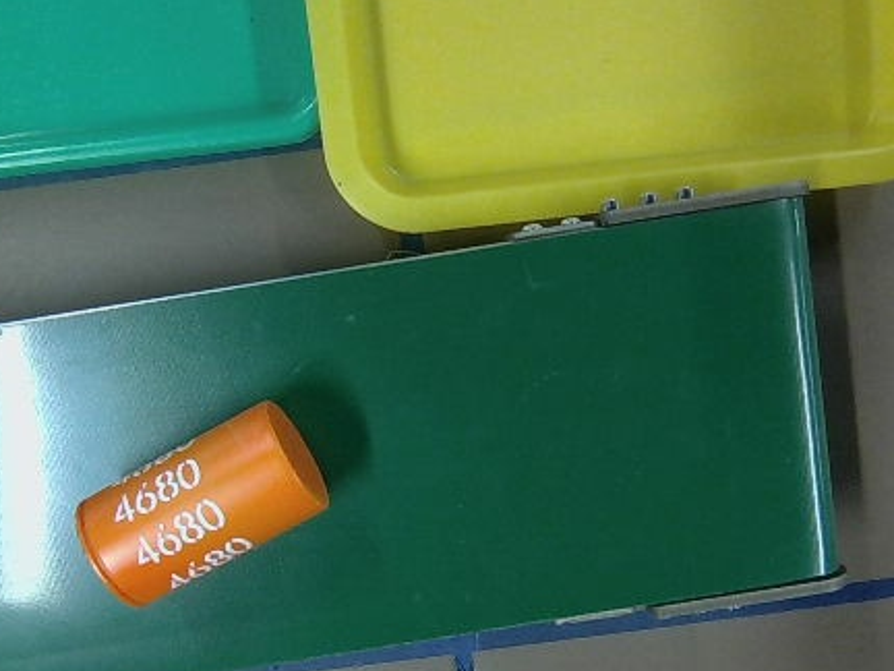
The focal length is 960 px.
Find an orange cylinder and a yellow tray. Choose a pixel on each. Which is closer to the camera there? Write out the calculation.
Orange cylinder: at (205, 504), depth: about 35.2 cm
Yellow tray: at (495, 90), depth: about 42.1 cm
Depths: 35.2 < 42.1
Answer: orange cylinder
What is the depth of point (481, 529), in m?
0.383
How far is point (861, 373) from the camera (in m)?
0.446
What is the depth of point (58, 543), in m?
0.383
